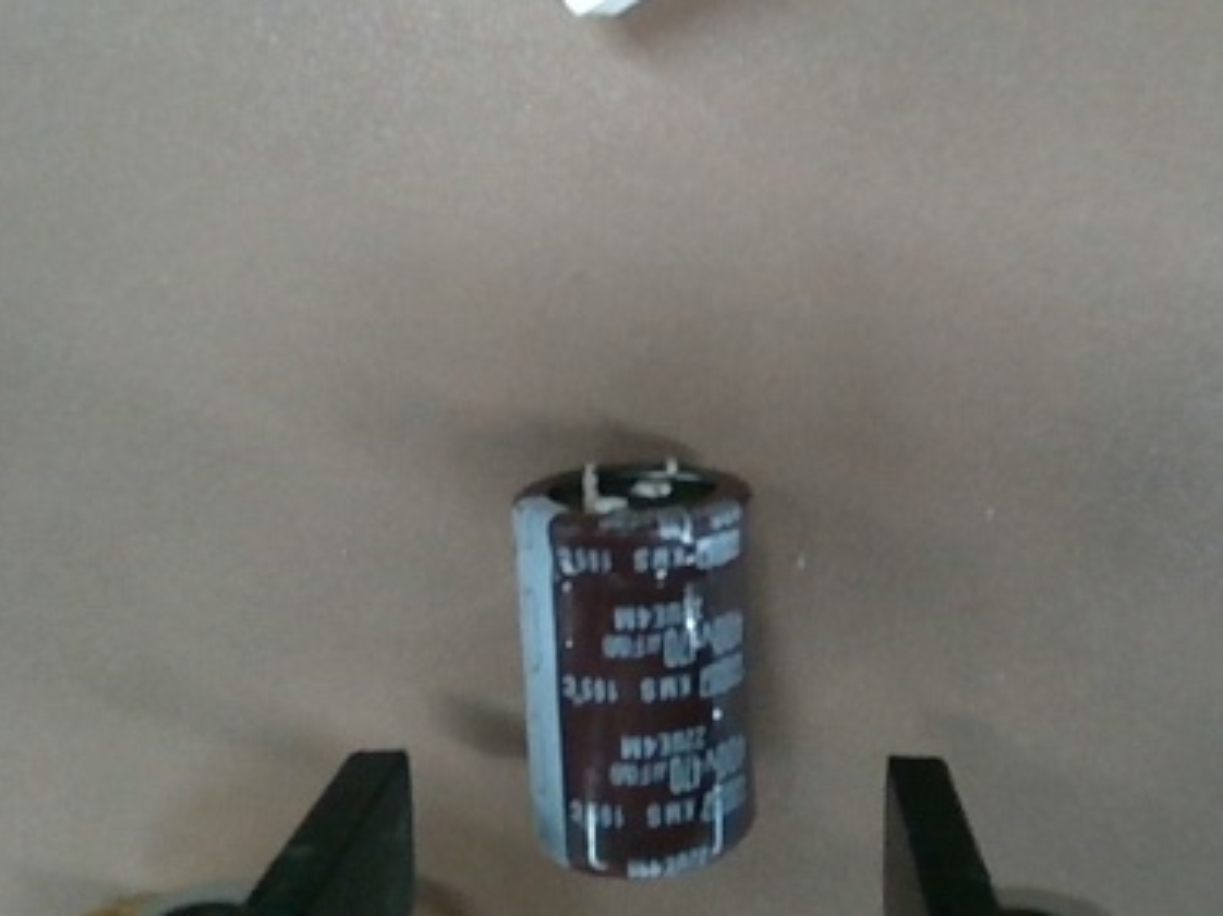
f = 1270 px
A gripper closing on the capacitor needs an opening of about 2.7 centimeters.
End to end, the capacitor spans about 5.1 centimeters.
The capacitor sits 15.0 centimeters from the camera.
